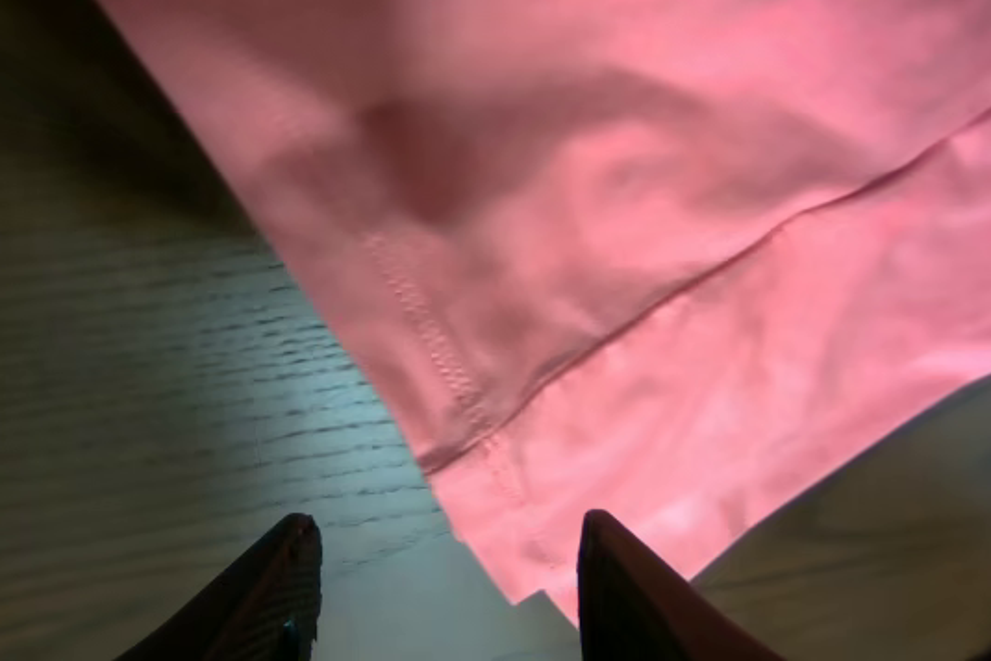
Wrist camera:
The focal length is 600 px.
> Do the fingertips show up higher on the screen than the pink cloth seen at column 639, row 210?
No.
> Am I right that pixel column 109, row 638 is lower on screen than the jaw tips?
Yes.
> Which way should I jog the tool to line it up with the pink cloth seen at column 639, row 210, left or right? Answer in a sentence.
Relative to my fingers, the pink cloth is on my right.
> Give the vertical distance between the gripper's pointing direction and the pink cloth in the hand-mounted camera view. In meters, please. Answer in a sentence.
In end-effector coordinates, the vertical delta from the gripper's pointing axis to the pink cloth is 0.034 m up.
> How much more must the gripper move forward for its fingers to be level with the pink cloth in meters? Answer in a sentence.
In the gripper's forward direction, the gap from the tips to the pink cloth measures 0.072 m.
